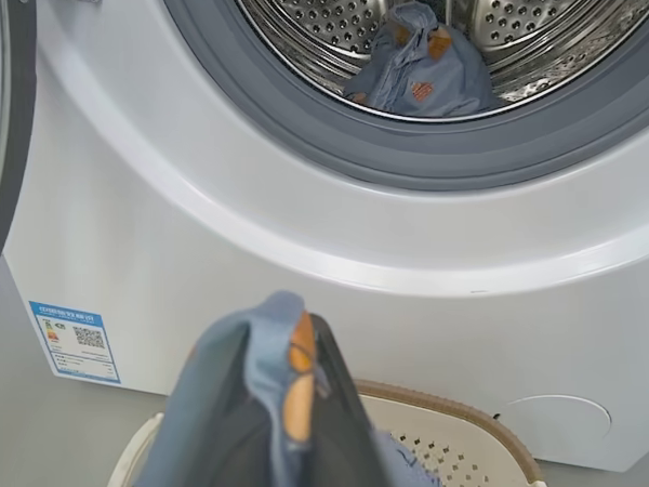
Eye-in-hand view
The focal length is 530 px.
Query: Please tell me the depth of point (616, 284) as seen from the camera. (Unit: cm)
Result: 37.8
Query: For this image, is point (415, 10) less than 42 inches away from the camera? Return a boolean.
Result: true
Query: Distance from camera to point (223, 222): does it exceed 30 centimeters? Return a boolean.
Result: true
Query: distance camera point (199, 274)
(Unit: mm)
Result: 419
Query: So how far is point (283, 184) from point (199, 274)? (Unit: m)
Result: 0.106
